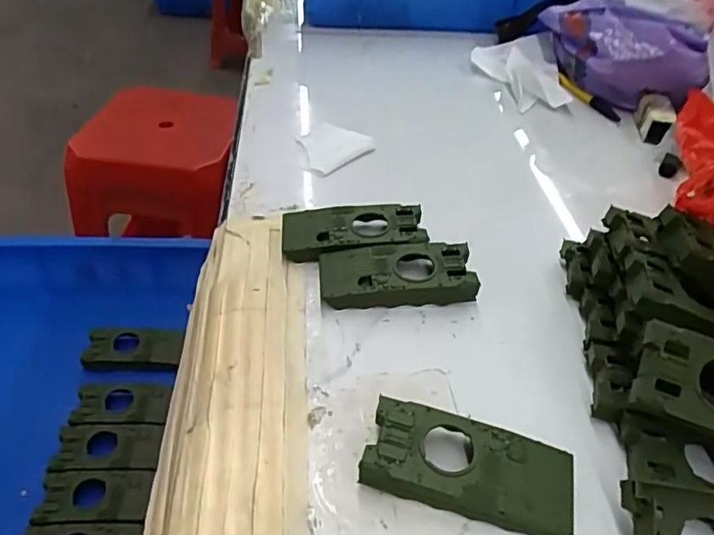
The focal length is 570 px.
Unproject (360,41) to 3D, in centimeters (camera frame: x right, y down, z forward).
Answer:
(0.5, -29.6, 75.2)

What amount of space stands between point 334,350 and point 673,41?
0.47 metres

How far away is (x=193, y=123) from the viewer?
3.314 feet

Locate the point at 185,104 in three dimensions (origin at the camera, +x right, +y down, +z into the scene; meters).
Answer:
(-0.298, -0.284, 1.006)

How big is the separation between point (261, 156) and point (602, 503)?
0.39 meters

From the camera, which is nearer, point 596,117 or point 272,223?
point 272,223

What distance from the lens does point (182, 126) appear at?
101.6 cm

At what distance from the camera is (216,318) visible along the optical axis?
0.37 metres

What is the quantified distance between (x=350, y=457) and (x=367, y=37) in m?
0.61

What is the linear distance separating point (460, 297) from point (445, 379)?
0.06 metres

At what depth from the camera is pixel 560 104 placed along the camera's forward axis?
611 millimetres

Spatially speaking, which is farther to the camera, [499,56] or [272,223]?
[499,56]

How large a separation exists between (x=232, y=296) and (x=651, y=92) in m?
0.49

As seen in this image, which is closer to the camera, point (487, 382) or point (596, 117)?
point (487, 382)

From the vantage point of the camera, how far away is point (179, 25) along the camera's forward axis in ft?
7.87

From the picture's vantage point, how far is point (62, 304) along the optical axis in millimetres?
693

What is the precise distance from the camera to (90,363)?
1.970ft

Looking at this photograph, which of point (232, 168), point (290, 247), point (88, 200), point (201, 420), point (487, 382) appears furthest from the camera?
point (88, 200)

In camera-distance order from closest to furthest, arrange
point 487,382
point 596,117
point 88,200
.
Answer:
1. point 487,382
2. point 596,117
3. point 88,200

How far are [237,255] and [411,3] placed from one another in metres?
0.51

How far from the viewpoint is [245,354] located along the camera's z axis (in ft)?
1.12

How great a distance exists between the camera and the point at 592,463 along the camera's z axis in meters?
0.30

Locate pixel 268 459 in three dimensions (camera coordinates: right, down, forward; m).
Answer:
(-0.045, 0.098, 0.294)
